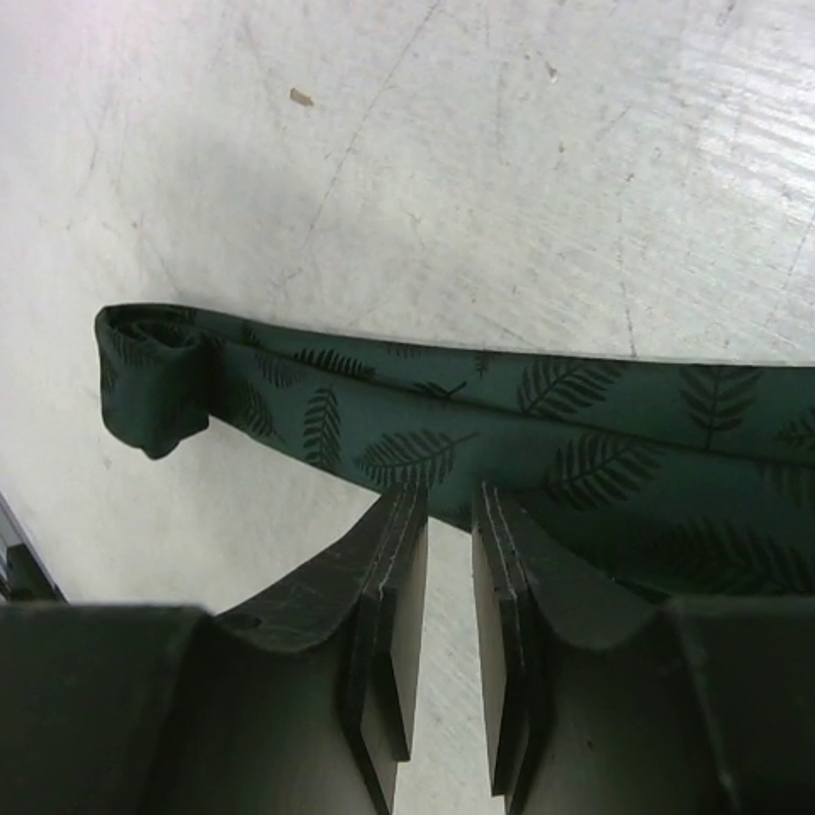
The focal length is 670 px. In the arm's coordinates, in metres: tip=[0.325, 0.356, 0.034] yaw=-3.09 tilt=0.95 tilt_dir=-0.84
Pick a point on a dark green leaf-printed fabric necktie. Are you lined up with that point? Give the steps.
Dark green leaf-printed fabric necktie: pixel (734, 479)
Spot straight below the gripper: (488, 471)
Error right in the picture ≈ 0.058 m
Error up in the picture ≈ 0.009 m
Picture right, in the arm's axes = (cos(yaw), sin(yaw)) = (cos(-3.09), sin(-3.09)) = (-0.999, -0.052)
Picture up, in the arm's axes = (-sin(yaw), cos(yaw)) = (0.052, -0.999)
Move = error right · picture right + error up · picture up = 0.058 · (-0.999, -0.052) + 0.009 · (0.052, -0.999) = (-0.057, -0.012) m
New position = tip + move = (0.325, 0.356) + (-0.057, -0.012) = (0.268, 0.344) m
Length of the move = √((-0.057)² + (-0.012)²) = 0.058 m
Lined up (within 0.02 m)? 0.058 ≥ 0.02, so no
